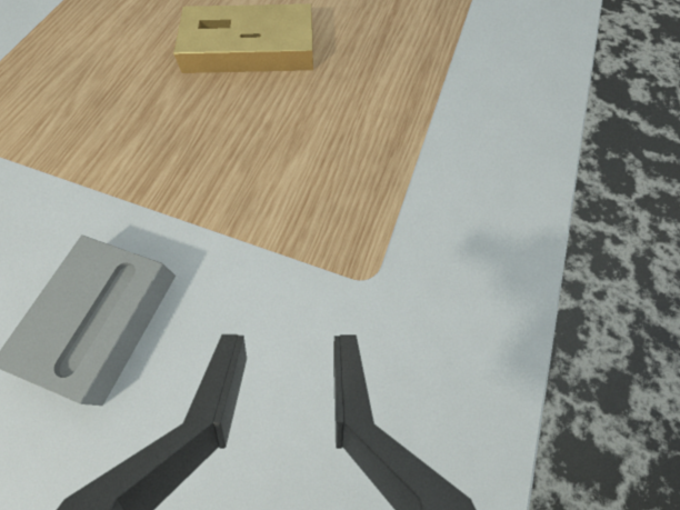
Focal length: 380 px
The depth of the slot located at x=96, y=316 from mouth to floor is 4 mm.
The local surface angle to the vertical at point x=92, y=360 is 90 deg.
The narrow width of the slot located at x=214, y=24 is 10 mm.
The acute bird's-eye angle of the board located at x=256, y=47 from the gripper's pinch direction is 2 deg.
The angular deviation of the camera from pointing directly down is 24 deg.
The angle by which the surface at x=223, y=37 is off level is 0 deg.
